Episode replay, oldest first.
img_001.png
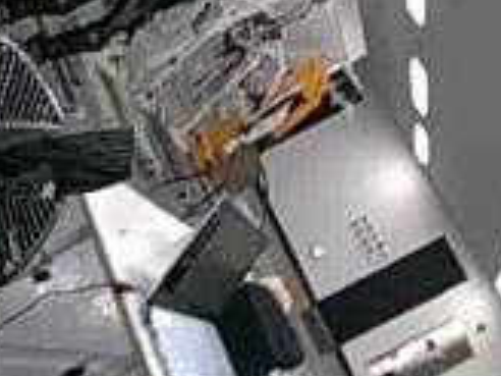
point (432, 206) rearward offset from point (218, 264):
720 cm.
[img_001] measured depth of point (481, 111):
593 cm.
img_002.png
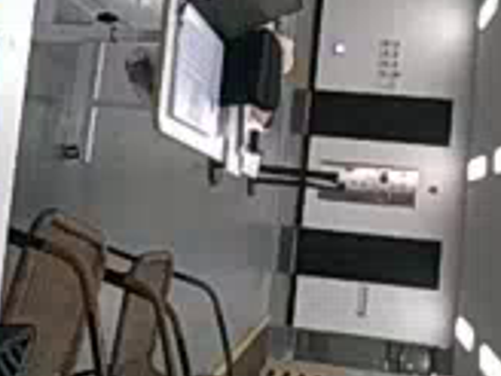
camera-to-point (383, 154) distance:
851 cm.
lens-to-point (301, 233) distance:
881 cm.
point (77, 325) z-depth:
170 cm.
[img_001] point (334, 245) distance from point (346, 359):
144 cm.
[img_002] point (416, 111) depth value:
838 cm.
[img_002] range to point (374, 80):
834 cm.
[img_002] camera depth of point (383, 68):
830 cm.
